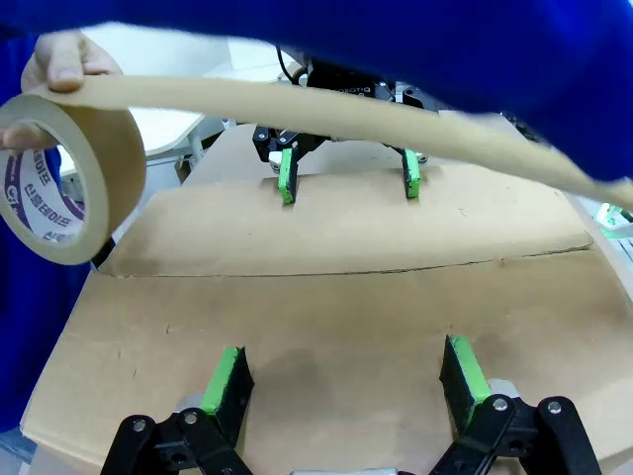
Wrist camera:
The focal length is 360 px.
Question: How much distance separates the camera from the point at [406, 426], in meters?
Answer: Around 0.119 meters.

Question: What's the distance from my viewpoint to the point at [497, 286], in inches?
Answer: The depth is 7.1 inches.

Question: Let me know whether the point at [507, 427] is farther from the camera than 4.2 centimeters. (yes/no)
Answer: yes

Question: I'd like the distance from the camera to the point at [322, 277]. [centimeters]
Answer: 20.9 centimeters or so.

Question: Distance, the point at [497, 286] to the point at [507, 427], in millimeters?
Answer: It's about 113 millimeters.

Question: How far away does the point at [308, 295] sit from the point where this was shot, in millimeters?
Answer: 183 millimeters from the camera.

